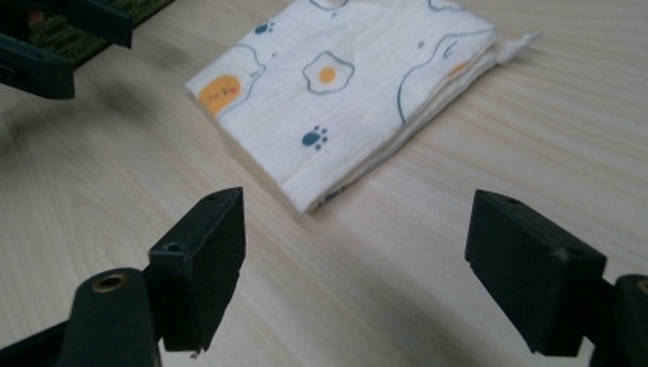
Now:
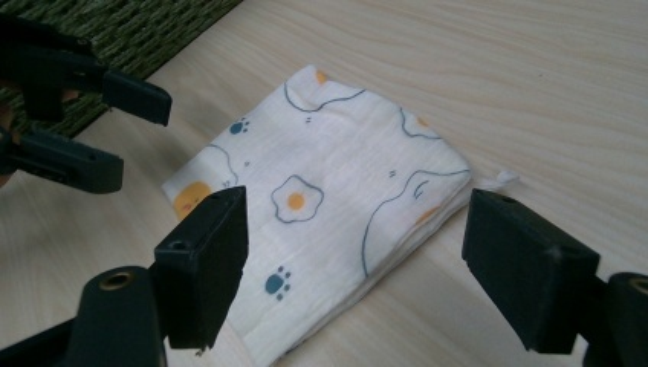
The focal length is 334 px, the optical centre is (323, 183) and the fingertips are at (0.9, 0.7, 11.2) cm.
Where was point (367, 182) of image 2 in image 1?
[396, 55]
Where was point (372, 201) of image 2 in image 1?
[402, 68]
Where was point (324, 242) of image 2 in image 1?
[358, 102]
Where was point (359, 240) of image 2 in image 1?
[394, 95]
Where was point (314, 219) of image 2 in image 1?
[346, 87]
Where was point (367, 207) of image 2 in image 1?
[398, 73]
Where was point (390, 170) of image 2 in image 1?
[418, 41]
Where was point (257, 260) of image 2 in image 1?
[291, 125]
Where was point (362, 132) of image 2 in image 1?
[390, 12]
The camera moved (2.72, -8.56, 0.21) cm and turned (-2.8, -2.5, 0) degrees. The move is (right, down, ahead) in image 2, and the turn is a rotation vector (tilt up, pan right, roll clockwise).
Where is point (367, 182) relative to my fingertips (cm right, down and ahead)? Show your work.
Same point in image 1: (396, 55)
Lens distortion: small
Without the rotation = (396, 55) rotated by (2.8, 2.5, 0) degrees = (413, 34)
Shift in y = 34 − 182 = -148 px
Pixels from centre = 34 − 183 = -149 px
Depth = (focal length × move down − pixels from centre × move ahead) ÷ shift = (334 × (-8.56) − (-149) × 0.21) ÷ (-148) = (-2859.04 − (-31.29)) ÷ (-148) = -2827.75 ÷ (-148) = 19.1 cm
Right of the camera = (x − centre x) × depth ÷ focal length = (367 − 323) × 19.1 ÷ 334 = 2.5 cm
Down from the camera = (y − centre y) × depth ÷ focal length = (182 − 183) × 19.1 ÷ 334 = -0.1 cm
From the fingertips = (right, down, depth) − fingertips = (2.5, -0.1, 19.1) − (0.9, 0.7, 11.2) = (1.6, -0.8, 7.9) cm
Would the fingertips close on that exact spot? no
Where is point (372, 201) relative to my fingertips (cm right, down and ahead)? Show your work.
Same point in image 1: (402, 68)
Lens distortion: small
Without the rotation = (402, 68) rotated by (2.8, 2.5, 0) degrees = (419, 48)
Shift in y = 48 − 201 = -153 px
Pixels from centre = 48 − 183 = -135 px
Depth = (focal length × move down − pixels from centre × move ahead) ÷ shift = (334 × (-8.56) − (-135) × 0.21) ÷ (-153) = (-2859.04 − (-28.35)) ÷ (-153) = -2830.69 ÷ (-153) = 18.5 cm
Right of the camera = (x − centre x) × depth ÷ focal length = (372 − 323) × 18.5 ÷ 334 = 2.7 cm
Down from the camera = (y − centre y) × depth ÷ focal length = (201 − 183) × 18.5 ÷ 334 = 1.0 cm
From the fingertips = (right, down, depth) − fingertips = (2.7, 1.0, 18.5) − (0.9, 0.7, 11.2) = (1.8, 0.3, 7.3) cm
Would the fingertips close on that exact spot? no
